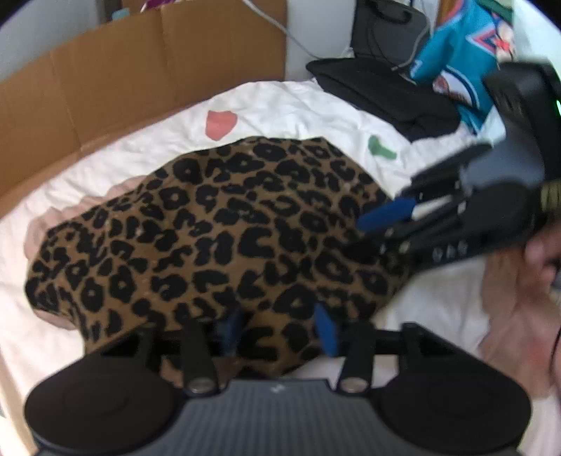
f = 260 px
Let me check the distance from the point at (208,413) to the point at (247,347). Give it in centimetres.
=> 9.9 cm
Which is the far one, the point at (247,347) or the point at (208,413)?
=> the point at (247,347)
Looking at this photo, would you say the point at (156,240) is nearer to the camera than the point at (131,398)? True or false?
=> false
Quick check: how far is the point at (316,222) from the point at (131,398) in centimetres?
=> 17.8 cm
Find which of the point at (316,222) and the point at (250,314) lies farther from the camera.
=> the point at (316,222)
